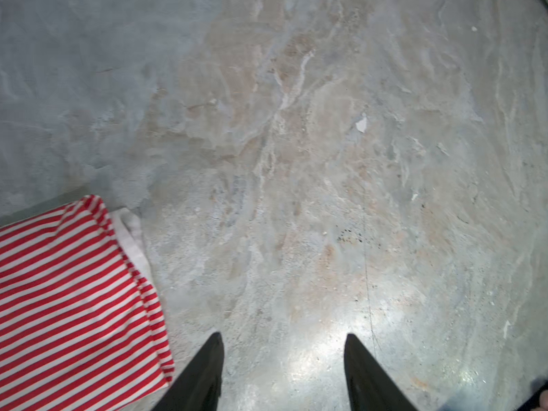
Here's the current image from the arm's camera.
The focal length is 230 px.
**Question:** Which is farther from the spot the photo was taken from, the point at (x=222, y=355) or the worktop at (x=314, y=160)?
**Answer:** the worktop at (x=314, y=160)

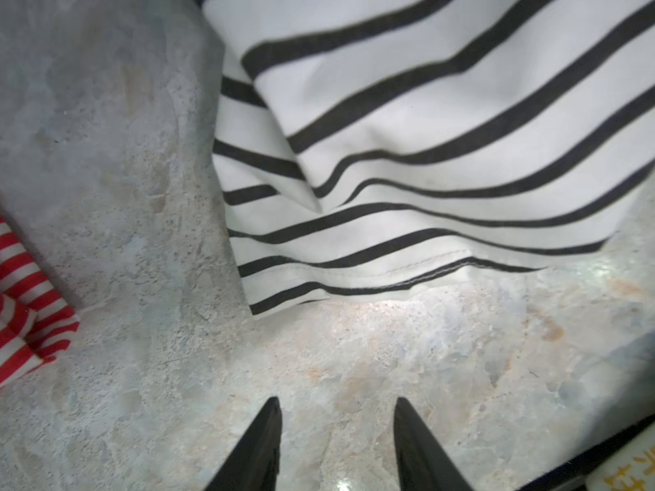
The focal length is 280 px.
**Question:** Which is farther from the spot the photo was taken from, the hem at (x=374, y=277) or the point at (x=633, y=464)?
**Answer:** the point at (x=633, y=464)

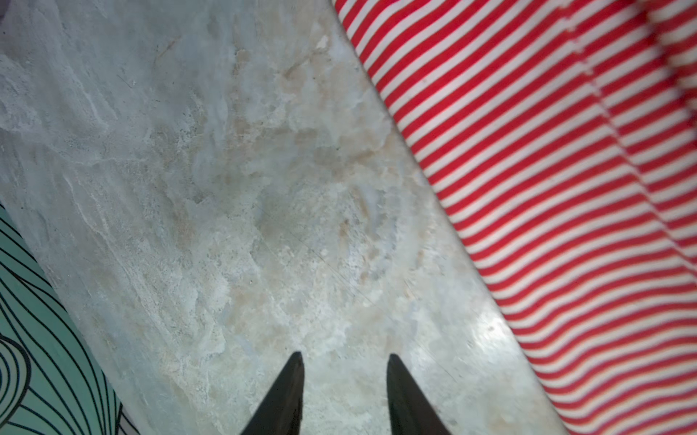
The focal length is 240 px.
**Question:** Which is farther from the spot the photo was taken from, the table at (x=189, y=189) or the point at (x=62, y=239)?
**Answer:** the point at (x=62, y=239)

